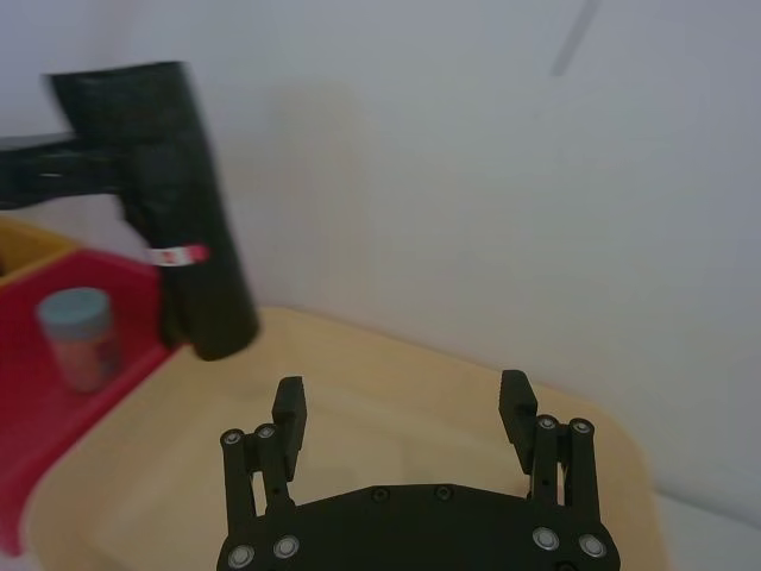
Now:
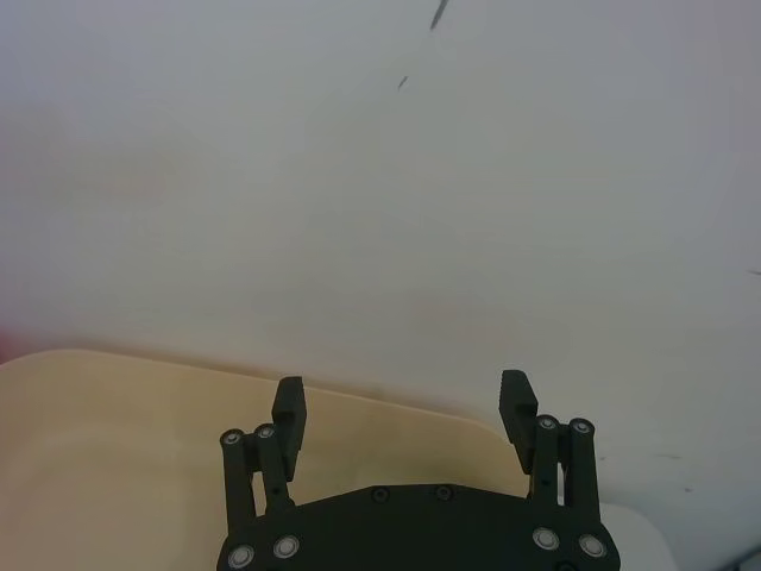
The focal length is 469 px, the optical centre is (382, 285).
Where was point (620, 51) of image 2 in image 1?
[689, 83]
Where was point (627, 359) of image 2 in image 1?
[728, 346]
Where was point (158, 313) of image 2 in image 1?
[341, 289]
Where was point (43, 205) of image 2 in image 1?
[284, 205]
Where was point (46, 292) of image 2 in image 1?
[270, 269]
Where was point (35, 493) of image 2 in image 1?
[246, 408]
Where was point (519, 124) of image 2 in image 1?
[616, 138]
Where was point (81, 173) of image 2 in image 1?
[313, 182]
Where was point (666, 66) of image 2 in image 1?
[727, 90]
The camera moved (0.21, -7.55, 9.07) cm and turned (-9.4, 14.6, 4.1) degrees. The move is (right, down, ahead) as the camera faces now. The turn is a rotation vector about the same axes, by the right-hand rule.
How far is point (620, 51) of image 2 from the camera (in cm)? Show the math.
Match in image 1: (689, 83)
Lens distortion: small
With the camera's turn undone = (689, 83) rotated by (9.4, -14.6, -4.1) degrees = (541, -1)
Disparity in x = 541 - 620 = -79 px
Pixels from centre = 541 - 382 = 159 px
Depth = (focal length * move right - pixels from centre * move ahead) / disparity = (469 * 0.21 - 159 * 9.07) / (-79) = (98.49 - 1442.13) / (-79) = -1343.64 / (-79) = 17.0 cm
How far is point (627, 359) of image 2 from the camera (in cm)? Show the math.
Match in image 1: (728, 346)
Lens distortion: small
With the camera's turn undone = (728, 346) rotated by (9.4, -14.6, -4.1) degrees = (569, 248)
Disparity in y = 248 - 359 = -111 px
Pixels from centre = 248 - 285 = -37 px
Depth = (focal length * move down - pixels from centre * move ahead) / disparity = (469 * (-7.55) - (-37) * 9.07) / (-111) = (-3540.95 - (-335.59)) / (-111) = -3205.36 / (-111) = 28.9 cm
